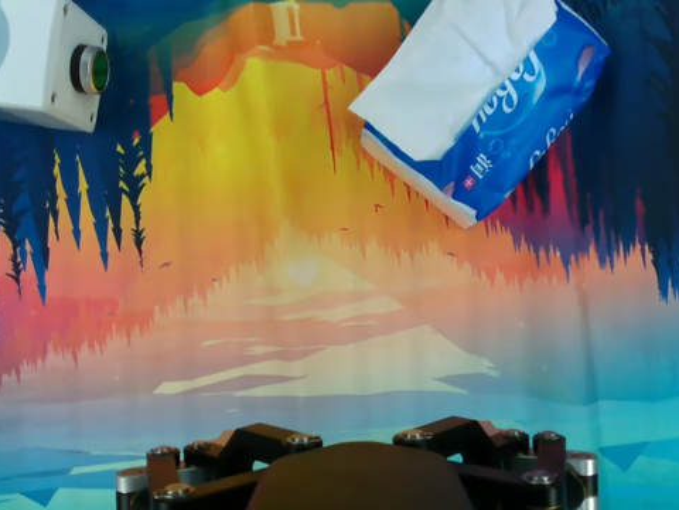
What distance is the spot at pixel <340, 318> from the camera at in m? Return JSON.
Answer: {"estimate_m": 0.444}
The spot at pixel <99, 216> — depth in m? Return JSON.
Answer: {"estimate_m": 0.447}
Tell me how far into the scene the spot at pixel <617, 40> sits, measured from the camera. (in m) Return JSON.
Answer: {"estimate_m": 0.437}
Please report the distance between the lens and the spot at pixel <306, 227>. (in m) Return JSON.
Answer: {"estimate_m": 0.444}
